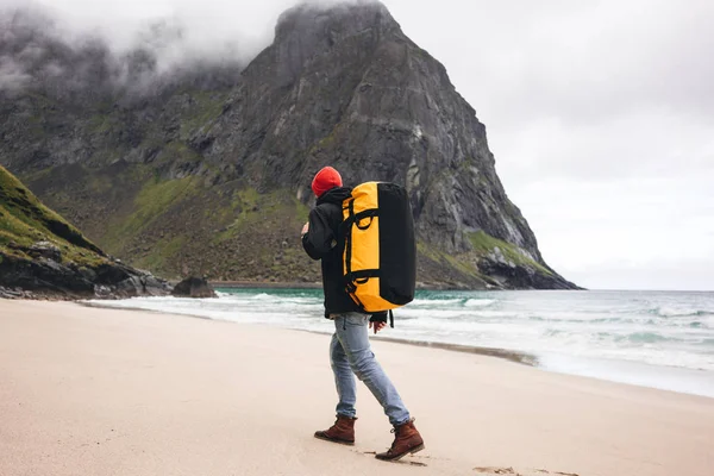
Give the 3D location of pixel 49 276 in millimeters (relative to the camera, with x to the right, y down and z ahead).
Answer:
(-22244, 2797, 33656)

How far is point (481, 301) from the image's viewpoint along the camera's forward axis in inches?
1831

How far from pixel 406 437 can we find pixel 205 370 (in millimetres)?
3854

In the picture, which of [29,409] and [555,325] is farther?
[555,325]

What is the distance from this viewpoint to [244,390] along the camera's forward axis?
17.3ft

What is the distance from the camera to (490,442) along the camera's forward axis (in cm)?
426

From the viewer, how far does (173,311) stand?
25984 millimetres

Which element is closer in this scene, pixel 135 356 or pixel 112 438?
pixel 112 438

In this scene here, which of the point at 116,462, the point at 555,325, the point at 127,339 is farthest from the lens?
the point at 555,325

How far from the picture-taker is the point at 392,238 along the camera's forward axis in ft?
11.2

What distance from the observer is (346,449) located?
3434 mm

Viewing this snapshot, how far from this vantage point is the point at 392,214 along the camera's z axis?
347cm

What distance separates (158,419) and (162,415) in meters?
0.13

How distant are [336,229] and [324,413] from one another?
2.16m

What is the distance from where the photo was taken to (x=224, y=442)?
3.16 m

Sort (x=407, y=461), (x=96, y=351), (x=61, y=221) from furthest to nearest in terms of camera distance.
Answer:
(x=61, y=221), (x=96, y=351), (x=407, y=461)

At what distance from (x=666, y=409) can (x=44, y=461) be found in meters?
6.88

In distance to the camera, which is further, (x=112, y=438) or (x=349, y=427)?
(x=349, y=427)

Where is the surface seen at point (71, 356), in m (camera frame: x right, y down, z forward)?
(-3.77, 1.57, 6.16)

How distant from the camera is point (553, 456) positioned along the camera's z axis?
4008 millimetres

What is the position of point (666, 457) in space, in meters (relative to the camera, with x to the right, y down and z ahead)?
(2.83, 2.01, 4.25)

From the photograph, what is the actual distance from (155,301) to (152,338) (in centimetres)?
3090

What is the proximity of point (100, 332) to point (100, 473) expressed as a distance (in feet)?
28.5
